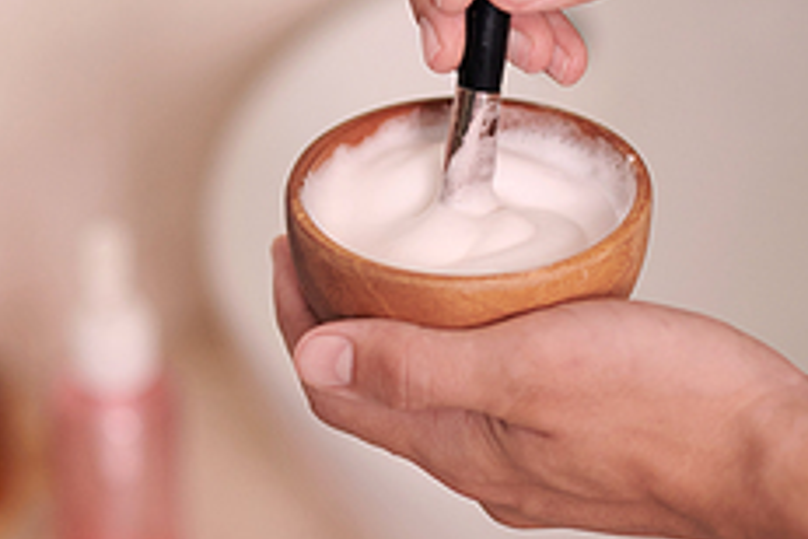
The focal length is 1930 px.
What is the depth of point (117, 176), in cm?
90.0
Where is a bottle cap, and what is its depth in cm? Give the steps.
Position in the image: (113, 316)
Endpoints: (103, 222), (117, 393)
Apparent span = √((117 − 103)² + (393 − 222)²) = 172 px
True span ≈ 6.8 cm
Depth = focal length × true span / apparent span = 1930 × 6.8 / 172 = 76.3 cm
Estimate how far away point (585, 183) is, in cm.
54.2
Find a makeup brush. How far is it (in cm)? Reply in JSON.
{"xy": [484, 40], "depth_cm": 53.1}
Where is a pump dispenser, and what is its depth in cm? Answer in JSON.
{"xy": [117, 495], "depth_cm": 80.0}
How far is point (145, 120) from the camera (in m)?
0.894
